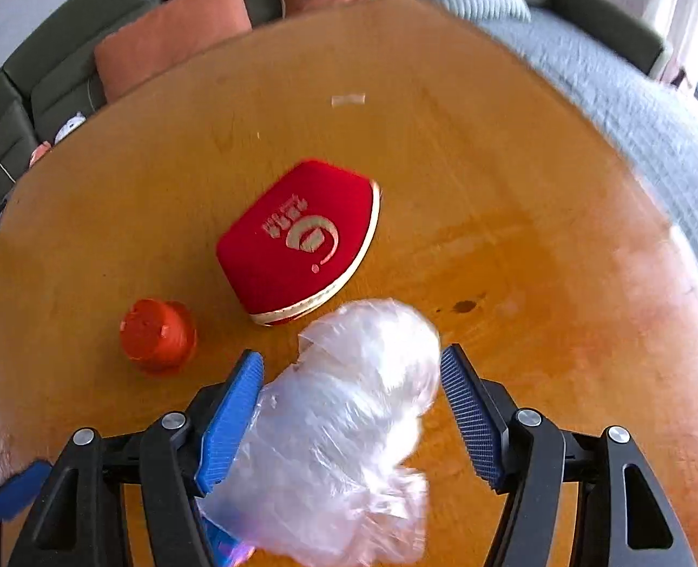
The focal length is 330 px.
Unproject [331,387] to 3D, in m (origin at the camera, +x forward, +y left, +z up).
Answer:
(0.105, 0.006, -0.034)

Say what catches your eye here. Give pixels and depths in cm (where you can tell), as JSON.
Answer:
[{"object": "small red round container", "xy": [158, 336], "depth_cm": 13.8}, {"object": "round wooden table", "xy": [515, 209], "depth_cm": 17.0}, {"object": "red pouch", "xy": [298, 246], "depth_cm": 14.1}, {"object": "small paper scrap", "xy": [348, 99], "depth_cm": 23.0}, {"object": "crumpled clear plastic bag", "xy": [347, 425]}]

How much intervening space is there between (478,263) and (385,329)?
0.074m

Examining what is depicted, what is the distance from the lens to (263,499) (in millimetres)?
89

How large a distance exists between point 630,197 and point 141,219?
13.96 inches

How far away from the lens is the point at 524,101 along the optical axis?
20.7 cm

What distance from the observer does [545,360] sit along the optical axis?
0.444 feet

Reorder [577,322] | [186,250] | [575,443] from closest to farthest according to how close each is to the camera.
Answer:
[575,443]
[577,322]
[186,250]

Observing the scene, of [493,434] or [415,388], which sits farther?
[415,388]

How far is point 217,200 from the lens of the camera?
0.206 m

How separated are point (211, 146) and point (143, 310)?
15.2cm

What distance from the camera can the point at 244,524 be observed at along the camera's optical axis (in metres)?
0.086

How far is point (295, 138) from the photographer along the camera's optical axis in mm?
219

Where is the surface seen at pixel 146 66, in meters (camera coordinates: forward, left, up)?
(0.728, 0.634, 0.666)

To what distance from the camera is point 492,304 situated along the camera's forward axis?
0.495 feet

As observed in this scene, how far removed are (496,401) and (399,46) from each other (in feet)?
1.040

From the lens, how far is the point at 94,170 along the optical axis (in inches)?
10.49

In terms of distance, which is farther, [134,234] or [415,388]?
[134,234]
